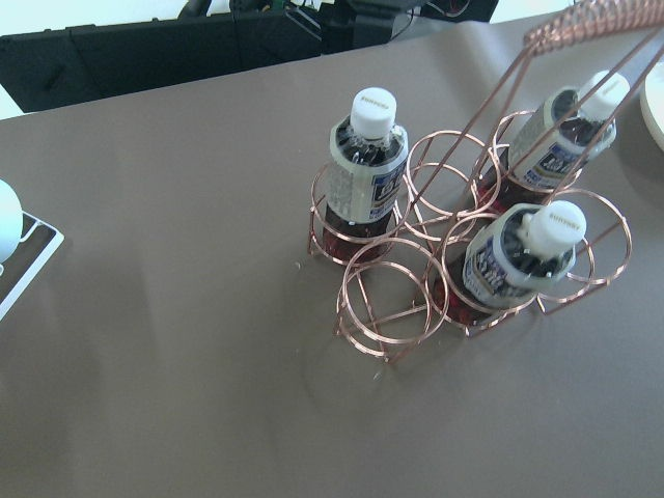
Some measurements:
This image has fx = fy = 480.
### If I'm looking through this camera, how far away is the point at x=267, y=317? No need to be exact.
19in

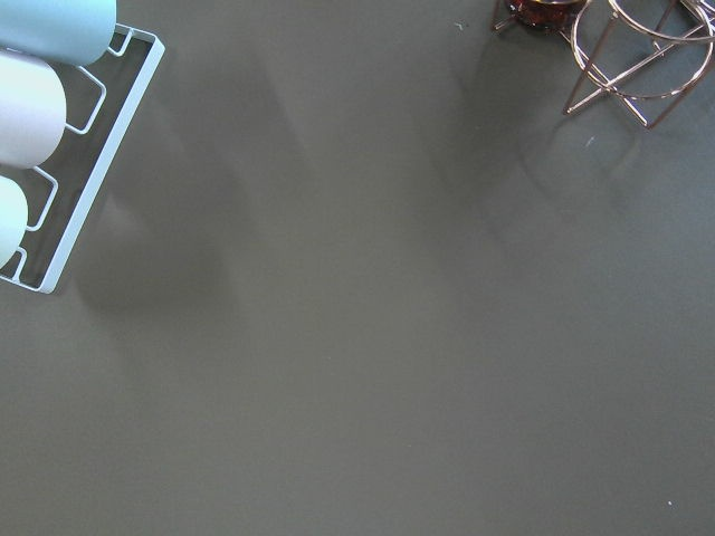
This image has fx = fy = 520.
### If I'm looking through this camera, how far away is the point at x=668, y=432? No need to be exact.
13in

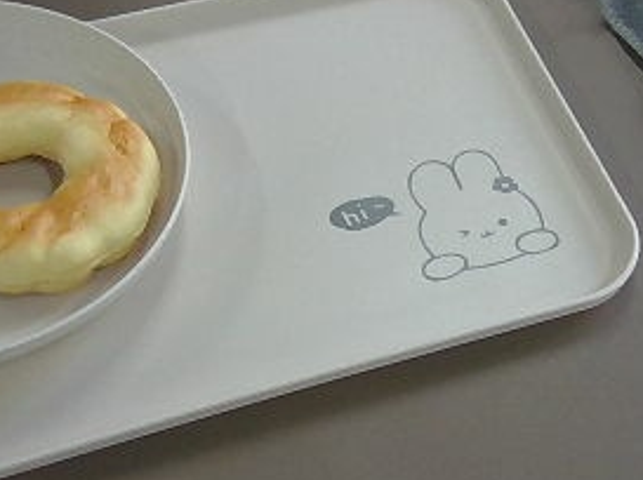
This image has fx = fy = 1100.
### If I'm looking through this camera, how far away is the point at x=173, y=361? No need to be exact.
17in

